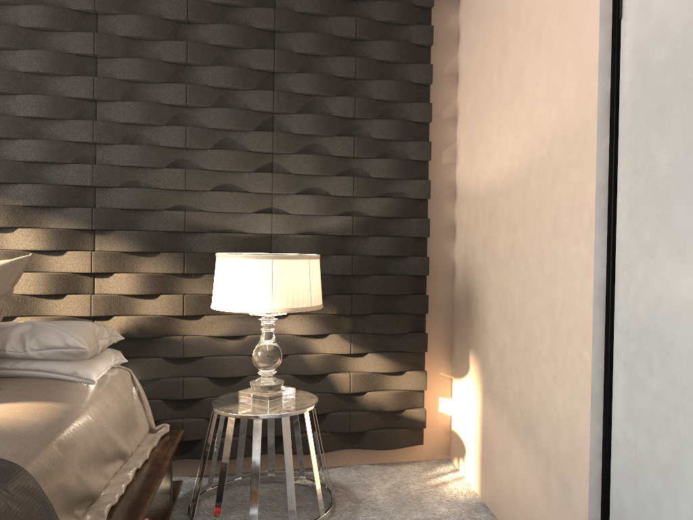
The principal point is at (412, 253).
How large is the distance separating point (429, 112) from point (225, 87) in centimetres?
101

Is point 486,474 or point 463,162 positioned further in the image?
point 463,162

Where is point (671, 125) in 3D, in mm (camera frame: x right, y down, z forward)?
(661, -327, 1515)

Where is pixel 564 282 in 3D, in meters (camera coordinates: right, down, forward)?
(0.50, 0.09, 1.96)

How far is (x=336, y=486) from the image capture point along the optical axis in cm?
283

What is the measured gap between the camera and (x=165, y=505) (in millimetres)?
2492

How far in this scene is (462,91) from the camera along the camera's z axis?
311 centimetres

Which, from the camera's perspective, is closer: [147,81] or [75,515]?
[75,515]

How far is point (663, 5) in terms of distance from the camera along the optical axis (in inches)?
61.2

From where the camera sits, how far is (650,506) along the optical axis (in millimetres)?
1578

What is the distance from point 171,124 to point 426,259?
1.40 meters

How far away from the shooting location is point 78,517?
1.83m

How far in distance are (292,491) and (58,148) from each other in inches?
72.3

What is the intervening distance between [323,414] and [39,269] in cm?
148

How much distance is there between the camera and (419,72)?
3075 millimetres

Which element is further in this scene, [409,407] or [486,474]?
[409,407]

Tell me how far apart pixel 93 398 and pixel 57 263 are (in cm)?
84

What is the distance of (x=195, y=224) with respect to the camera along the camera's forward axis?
9.29ft

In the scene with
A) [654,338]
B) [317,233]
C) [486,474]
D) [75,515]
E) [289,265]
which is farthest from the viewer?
[317,233]

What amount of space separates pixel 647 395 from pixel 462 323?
1.50 metres

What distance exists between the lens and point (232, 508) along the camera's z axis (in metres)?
2.57

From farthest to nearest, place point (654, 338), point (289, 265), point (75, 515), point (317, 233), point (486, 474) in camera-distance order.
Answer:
1. point (317, 233)
2. point (486, 474)
3. point (289, 265)
4. point (75, 515)
5. point (654, 338)

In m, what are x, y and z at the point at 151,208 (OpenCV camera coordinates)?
(-1.22, -0.21, 2.78)
